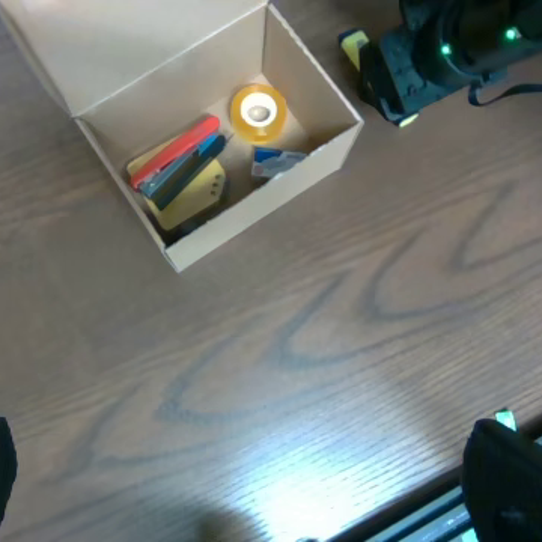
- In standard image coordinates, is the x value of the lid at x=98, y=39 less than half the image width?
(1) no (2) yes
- (2) yes
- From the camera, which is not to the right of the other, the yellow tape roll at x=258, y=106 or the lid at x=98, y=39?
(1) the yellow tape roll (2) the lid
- (2) the lid
